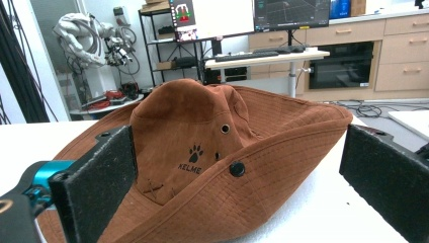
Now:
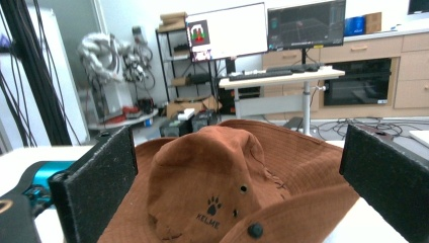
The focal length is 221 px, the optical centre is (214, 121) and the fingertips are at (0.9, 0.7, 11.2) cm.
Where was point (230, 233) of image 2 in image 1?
[210, 169]
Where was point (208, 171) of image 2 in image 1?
[190, 121]
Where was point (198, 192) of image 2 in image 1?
[180, 143]
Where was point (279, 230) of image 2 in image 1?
[262, 167]
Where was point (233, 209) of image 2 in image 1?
[215, 152]
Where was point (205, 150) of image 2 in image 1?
[186, 97]
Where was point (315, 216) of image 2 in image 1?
[297, 152]
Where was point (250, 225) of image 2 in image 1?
[232, 163]
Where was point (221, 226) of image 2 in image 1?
[202, 171]
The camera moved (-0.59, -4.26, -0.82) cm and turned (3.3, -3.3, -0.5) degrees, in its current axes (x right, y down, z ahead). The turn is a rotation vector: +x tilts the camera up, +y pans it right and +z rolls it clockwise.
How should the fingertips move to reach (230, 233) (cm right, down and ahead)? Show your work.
Match in image 1: (210, 169)
Lens distortion: small
Corrected for the turn = (210, 169) rotated by (-3.3, 3.3, 0.5) degrees = (222, 183)
Parallax in y = 183 - 233 = -50 px
Pixels from centre = 183 - 121 = 62 px
Depth = (focal length * move down - pixels from centre * move ahead) / parallax = (221 * (-4.26) - 62 * (-0.82)) / (-50) = (-941.46 - (-50.84)) / (-50) = -890.62 / (-50) = 17.8 cm
Right of the camera = (x - centre x) * depth / focal length = (230 - 214) * 17.8 / 221 = 1.3 cm
Down from the camera = (y - centre y) * depth / focal length = (233 - 121) * 17.8 / 221 = 9.0 cm
Offset = (right, down, depth) - fingertips = (1.3, 9.0, 17.8) - (0.9, 0.7, 11.2) = (0.4, 8.3, 6.6) cm
Would closing now pinch that exact spot? no
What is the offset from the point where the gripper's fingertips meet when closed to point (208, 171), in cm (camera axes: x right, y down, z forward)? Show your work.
Match in image 1: (190, 121)
Lens distortion: small
Corrected for the turn = (190, 121) rotated by (-3.3, 3.3, 0.5) degrees = (203, 134)
Parallax in y = 134 - 171 = -37 px
Pixels from centre = 134 - 121 = 13 px
Depth = (focal length * move down - pixels from centre * move ahead) / parallax = (221 * (-4.26) - 13 * (-0.82)) / (-37) = (-941.46 - (-10.66)) / (-37) = -930.8 / (-37) = 25.2 cm
Right of the camera = (x - centre x) * depth / focal length = (208 - 214) * 25.2 / 221 = -0.7 cm
Down from the camera = (y - centre y) * depth / focal length = (171 - 121) * 25.2 / 221 = 5.7 cm
Offset = (right, down, depth) - fingertips = (-0.7, 5.7, 25.2) - (0.9, 0.7, 11.2) = (-1.6, 5.0, 14.0) cm
Would closing now pinch that exact spot? no
